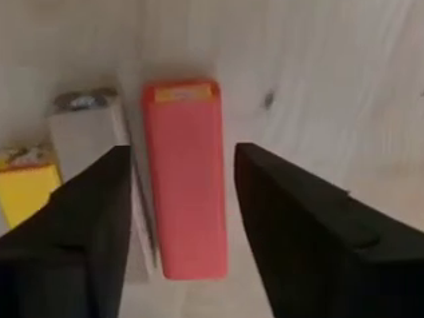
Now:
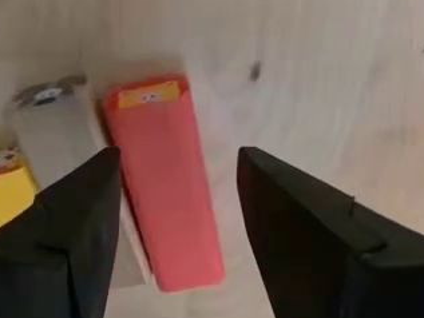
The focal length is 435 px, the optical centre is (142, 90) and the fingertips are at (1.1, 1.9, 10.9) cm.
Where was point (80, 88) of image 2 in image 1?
[111, 100]
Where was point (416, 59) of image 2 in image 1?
[414, 102]
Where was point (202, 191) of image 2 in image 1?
[218, 191]
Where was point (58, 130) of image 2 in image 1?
[86, 133]
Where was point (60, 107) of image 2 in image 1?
[92, 114]
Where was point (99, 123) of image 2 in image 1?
[125, 130]
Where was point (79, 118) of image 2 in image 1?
[107, 125]
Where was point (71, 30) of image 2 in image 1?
[110, 46]
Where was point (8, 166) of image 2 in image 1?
[39, 163]
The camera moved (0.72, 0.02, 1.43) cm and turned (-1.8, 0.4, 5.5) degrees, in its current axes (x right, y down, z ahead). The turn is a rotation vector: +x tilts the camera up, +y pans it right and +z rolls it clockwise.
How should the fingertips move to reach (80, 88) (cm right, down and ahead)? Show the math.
In image 1: (111, 100)
Lens distortion: small
Without the rotation = (111, 100) rotated by (1.8, -0.4, -5.5) degrees = (108, 89)
Parallax in x = 108 - 80 = 28 px
Pixels from centre = 108 - 142 = -34 px
Depth = (focal length × move right - pixels from centre × move ahead) / parallax = (435 × 0.72 - (-34) × 1.43) / 28 = (313.2 - (-48.62)) / 28 = 361.82 / 28 = 12.9 cm
Right of the camera = (x - centre x) × depth / focal length = (80 - 142) × 12.9 / 435 = -1.8 cm
Down from the camera = (y - centre y) × depth / focal length = (88 - 90) × 12.9 / 435 = -0.1 cm
From the fingertips = (right, down, depth) - fingertips = (-1.8, -0.1, 12.9) - (1.1, 1.9, 10.9) = (-2.9, -2.0, 2.0) cm
Between the fingers? no
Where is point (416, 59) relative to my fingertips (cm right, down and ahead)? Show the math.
In image 1: (414, 102)
Lens distortion: small
Without the rotation = (414, 102) rotated by (1.8, -0.4, -5.5) degrees = (409, 62)
Parallax in x = 409 - 416 = -7 px, too small to triangulate
Depth ≈ 12.6 cm
Right of the camera = (x - centre x) × depth / focal length = (416 - 142) × 12.6 / 435 = 7.9 cm
Down from the camera = (y - centre y) × depth / focal length = (59 - 90) × 12.6 / 435 = -0.9 cm
From the fingertips = (right, down, depth) - fingertips = (7.9, -0.9, 12.6) - (1.1, 1.9, 10.9) = (6.8, -2.8, 1.7) cm
Between the fingers? no
